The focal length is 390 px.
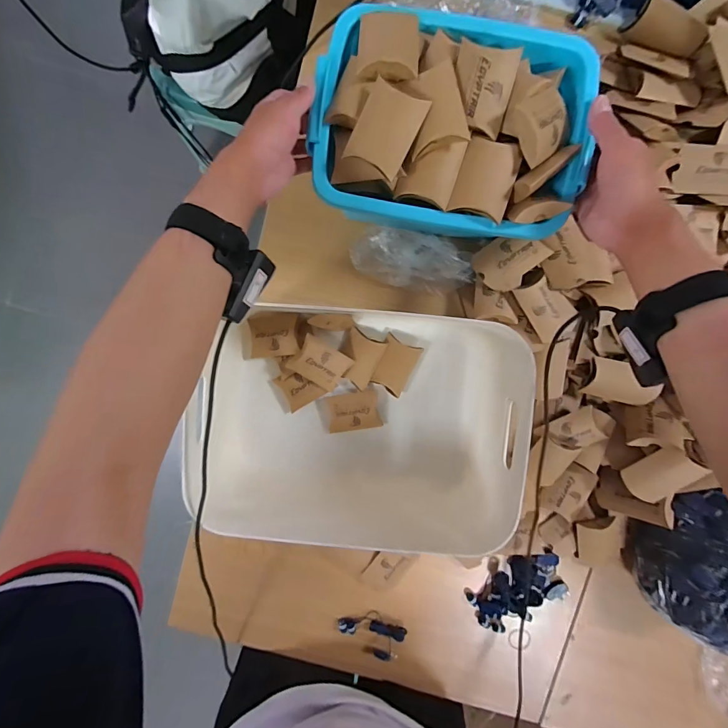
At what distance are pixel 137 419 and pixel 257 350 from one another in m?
0.310

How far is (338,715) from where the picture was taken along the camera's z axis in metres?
0.505

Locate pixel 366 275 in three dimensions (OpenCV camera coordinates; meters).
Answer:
(0.001, -0.127, 0.551)

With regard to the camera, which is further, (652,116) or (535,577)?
(535,577)

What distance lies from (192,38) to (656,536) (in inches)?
39.24

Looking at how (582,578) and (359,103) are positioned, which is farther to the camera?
(582,578)

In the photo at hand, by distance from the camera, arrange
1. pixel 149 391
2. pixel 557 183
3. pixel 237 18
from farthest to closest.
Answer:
pixel 237 18
pixel 557 183
pixel 149 391

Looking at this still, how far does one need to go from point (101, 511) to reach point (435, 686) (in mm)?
678

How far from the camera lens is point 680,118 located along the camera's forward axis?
20.05 inches

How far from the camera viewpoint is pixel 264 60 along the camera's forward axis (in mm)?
680

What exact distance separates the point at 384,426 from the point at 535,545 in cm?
28.9

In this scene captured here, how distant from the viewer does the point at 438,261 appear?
1.720 feet

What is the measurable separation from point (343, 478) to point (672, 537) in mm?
457

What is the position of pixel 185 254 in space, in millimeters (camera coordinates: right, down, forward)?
(-126, -77, 265)

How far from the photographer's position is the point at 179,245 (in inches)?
10.44

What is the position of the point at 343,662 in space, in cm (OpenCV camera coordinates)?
(-3.5, 47.8, 64.6)

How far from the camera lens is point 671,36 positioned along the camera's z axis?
492 mm

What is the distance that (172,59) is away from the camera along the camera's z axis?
2.269 ft

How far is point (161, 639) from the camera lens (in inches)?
22.02

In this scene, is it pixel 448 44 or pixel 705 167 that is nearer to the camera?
pixel 448 44

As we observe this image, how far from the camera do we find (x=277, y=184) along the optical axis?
359 millimetres

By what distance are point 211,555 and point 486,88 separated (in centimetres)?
68.2

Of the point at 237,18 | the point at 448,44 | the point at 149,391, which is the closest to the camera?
the point at 149,391
